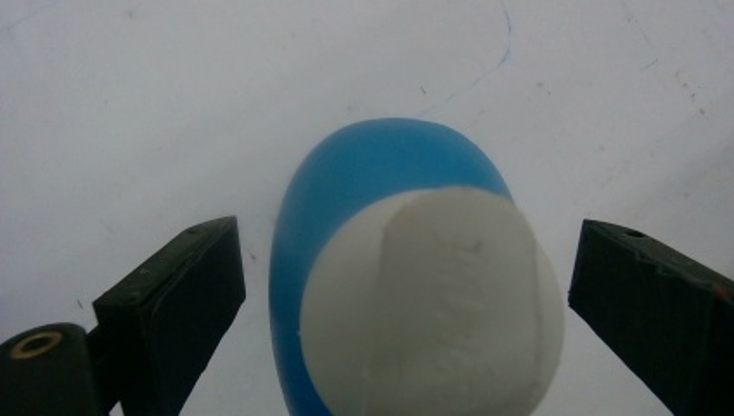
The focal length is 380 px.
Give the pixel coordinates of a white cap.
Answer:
[433,304]

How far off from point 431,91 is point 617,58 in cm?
12.6

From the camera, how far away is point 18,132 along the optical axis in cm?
22.5

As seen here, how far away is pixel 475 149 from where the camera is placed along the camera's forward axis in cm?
23.4

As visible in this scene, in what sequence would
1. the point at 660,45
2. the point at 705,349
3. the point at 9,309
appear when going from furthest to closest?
the point at 660,45 → the point at 9,309 → the point at 705,349

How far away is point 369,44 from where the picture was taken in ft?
0.78

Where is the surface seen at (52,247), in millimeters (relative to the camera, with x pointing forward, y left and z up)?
(223, 189, -23)

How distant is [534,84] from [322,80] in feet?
0.45

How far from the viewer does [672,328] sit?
68 millimetres

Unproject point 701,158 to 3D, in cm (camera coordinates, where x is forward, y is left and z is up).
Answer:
(24.5, -22.0, 3.3)

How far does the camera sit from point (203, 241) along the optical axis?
8.3cm

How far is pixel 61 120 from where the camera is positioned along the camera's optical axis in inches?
8.92

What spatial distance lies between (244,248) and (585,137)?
228mm

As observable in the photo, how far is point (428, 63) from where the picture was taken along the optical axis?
239 mm

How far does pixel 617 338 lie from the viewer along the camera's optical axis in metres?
0.08

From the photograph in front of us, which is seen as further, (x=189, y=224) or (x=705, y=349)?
(x=189, y=224)

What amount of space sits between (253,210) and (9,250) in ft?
0.48

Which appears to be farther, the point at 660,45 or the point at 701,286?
the point at 660,45
